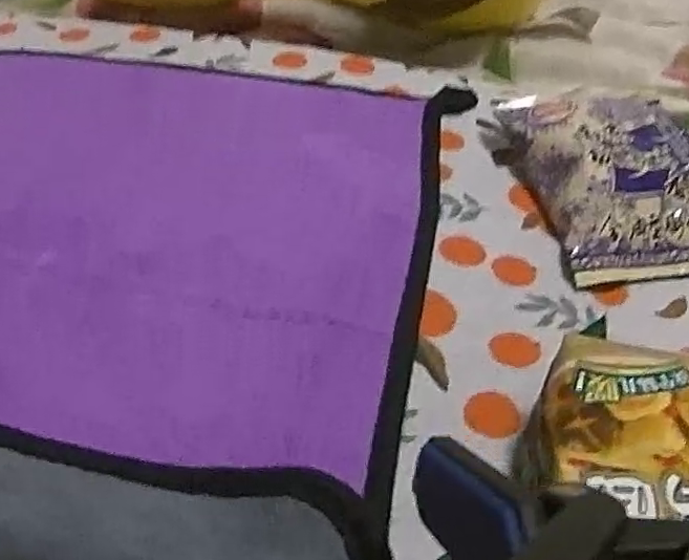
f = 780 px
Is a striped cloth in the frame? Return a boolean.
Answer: false
The point at (216, 308) — depth? I need it in inches.
Answer: Its depth is about 11 in.
Find the purple snack packet and give the pixel.
Answer: (631, 189)
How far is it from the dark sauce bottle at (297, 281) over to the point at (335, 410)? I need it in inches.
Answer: No dark sauce bottle in view, so I can't say.
